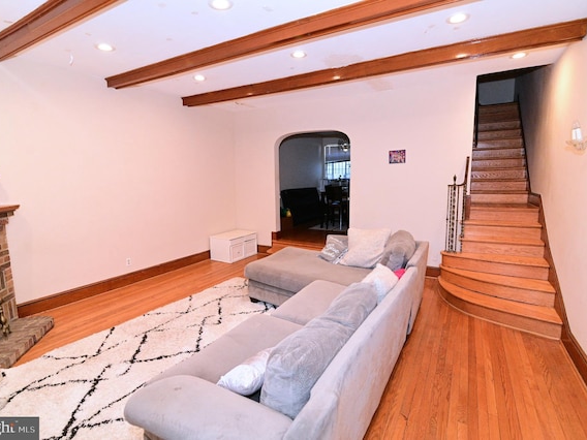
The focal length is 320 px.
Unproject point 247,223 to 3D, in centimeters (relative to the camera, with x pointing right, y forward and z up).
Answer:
(-92, 638, -7)

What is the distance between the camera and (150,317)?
345 cm

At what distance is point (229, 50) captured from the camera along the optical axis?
9.83 feet

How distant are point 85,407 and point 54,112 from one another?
3.22 meters

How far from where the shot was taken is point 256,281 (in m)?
3.71

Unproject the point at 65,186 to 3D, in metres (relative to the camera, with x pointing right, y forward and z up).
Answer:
(-2.71, 3.80, 0.40)

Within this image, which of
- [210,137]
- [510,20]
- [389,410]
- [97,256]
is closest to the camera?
[389,410]

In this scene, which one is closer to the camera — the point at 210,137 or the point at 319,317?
the point at 319,317

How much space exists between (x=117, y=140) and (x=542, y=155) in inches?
226

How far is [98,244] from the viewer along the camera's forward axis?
4.18 meters

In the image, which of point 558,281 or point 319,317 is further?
point 558,281

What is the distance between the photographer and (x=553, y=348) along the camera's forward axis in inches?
109

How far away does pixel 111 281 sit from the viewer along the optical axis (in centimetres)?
432

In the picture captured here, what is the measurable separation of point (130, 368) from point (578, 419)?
3186mm

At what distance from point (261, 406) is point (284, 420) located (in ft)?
0.43

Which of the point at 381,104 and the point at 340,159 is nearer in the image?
the point at 381,104

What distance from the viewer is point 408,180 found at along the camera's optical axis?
186 inches

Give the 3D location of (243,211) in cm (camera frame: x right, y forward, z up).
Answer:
(-101, 641, 18)

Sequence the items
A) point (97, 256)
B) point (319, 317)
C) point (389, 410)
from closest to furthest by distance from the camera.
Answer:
point (319, 317), point (389, 410), point (97, 256)

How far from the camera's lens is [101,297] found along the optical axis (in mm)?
4074

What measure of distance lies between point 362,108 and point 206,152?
110 inches

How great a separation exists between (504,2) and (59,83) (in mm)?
4483

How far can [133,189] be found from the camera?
14.9ft
